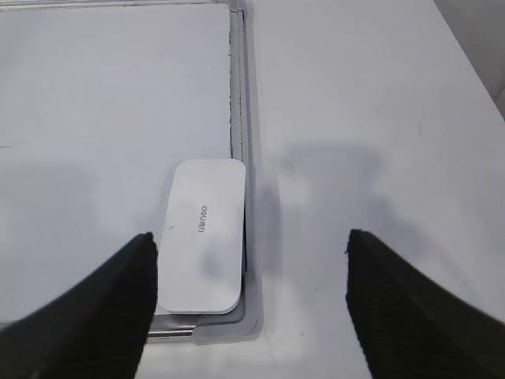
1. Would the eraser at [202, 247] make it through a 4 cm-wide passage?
No.
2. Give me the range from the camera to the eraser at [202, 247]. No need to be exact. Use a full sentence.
The eraser at [202, 247] sits 28 cm from the camera.
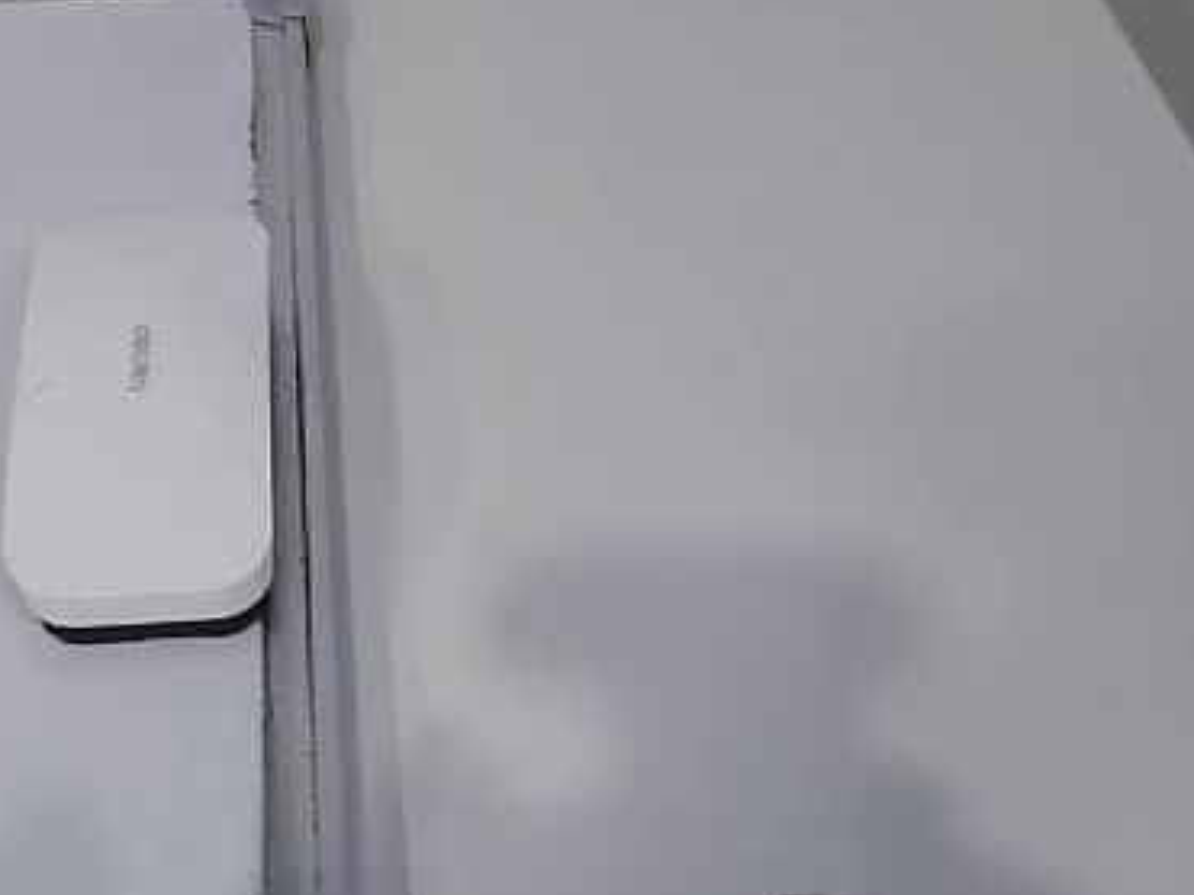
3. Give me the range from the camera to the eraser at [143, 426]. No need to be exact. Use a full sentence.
The eraser at [143, 426] sits 38 cm from the camera.
